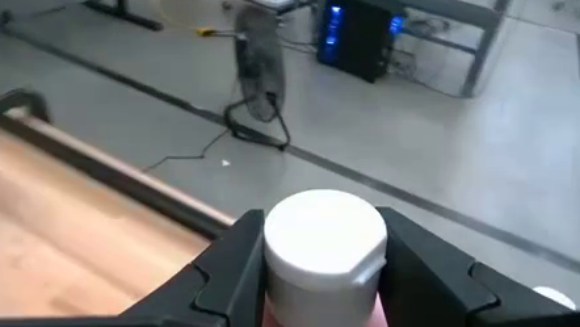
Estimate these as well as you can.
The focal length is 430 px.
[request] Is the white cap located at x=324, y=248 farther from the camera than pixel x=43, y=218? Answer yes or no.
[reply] no
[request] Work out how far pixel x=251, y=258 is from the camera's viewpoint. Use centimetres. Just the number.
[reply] 7.8
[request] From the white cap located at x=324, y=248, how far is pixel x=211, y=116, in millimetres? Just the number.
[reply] 2216
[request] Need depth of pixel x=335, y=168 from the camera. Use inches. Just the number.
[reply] 79.3
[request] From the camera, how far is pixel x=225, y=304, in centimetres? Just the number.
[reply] 6.2
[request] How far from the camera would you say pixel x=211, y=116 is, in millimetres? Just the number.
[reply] 2247
